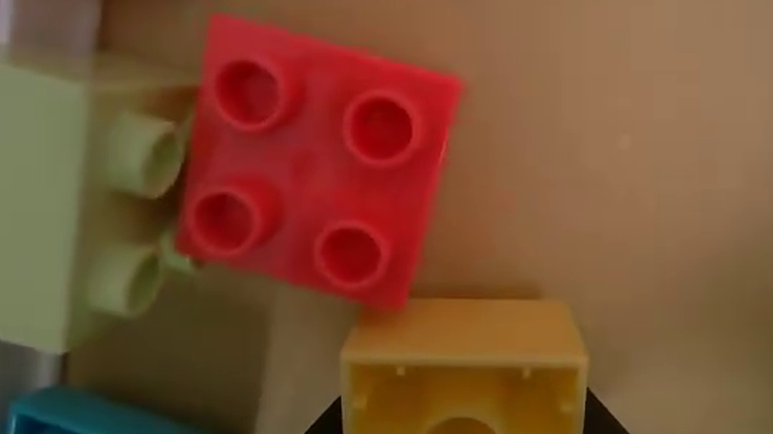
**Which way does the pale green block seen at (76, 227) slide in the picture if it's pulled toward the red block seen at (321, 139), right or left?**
Right.

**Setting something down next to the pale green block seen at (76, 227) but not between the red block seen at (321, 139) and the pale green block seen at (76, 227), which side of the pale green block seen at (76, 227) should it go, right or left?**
Left.

